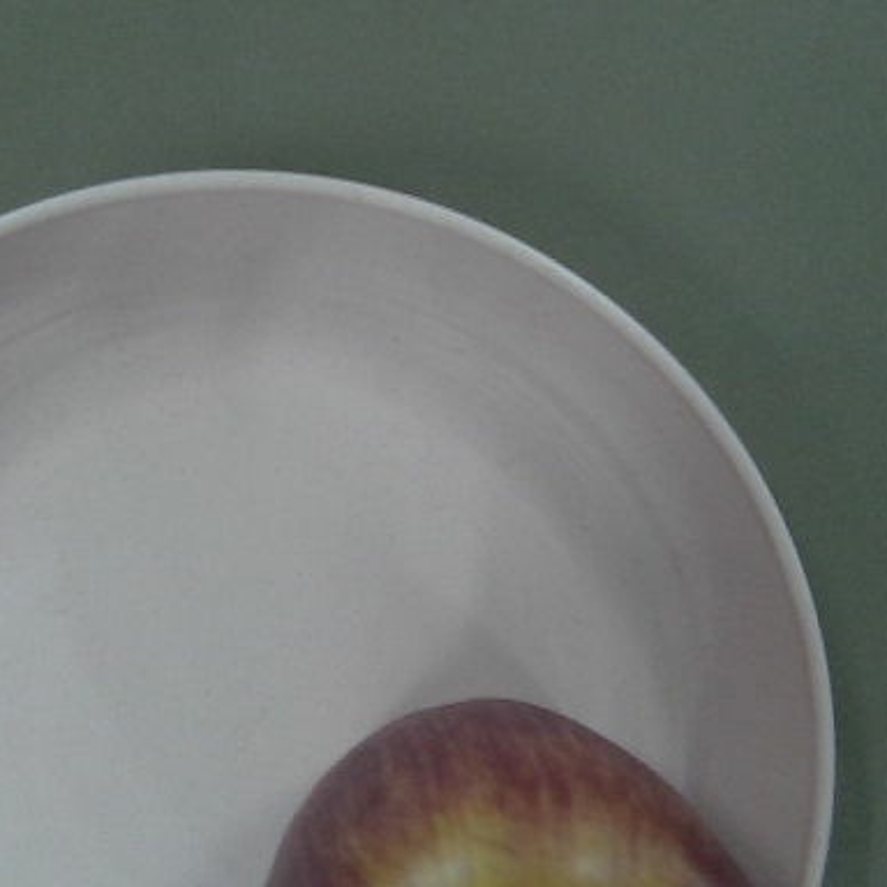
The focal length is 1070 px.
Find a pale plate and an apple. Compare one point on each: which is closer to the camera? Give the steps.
Pale plate: pixel (192, 474), depth ≈ 20.0 cm
Apple: pixel (486, 865), depth ≈ 15.9 cm
Compare the depths: 15.9 < 20.0
Closer to the camera: apple
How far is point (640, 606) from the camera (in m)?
0.20
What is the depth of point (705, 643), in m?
0.20
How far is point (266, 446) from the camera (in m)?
0.20
